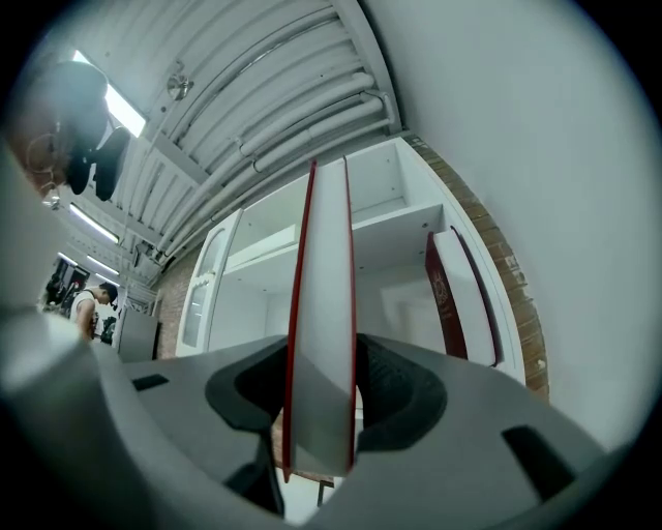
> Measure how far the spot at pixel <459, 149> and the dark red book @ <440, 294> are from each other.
Approximately 73.7 cm.
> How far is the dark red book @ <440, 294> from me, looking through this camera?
Approximately 25.6 cm.
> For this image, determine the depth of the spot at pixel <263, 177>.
Approximately 118.0 cm.
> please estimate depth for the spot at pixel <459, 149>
Approximately 50.2 cm.
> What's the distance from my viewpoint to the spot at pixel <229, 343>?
Approximately 44.8 cm.
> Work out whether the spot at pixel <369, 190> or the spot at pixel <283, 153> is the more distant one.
The spot at pixel <283, 153>.
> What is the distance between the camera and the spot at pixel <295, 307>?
Approximately 8.8 cm.
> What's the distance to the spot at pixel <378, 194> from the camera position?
Approximately 59.4 cm.
